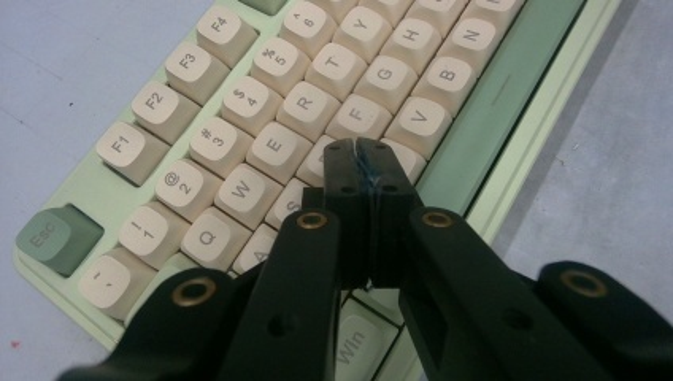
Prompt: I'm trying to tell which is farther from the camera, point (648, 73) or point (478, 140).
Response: point (648, 73)

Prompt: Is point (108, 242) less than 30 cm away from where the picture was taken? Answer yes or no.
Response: yes

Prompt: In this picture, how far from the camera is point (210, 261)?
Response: 10.8 cm

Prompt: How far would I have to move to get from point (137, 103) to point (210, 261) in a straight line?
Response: 6.3 cm

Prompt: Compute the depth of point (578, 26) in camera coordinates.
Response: 12.6 cm

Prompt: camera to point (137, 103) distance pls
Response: 12.2 cm

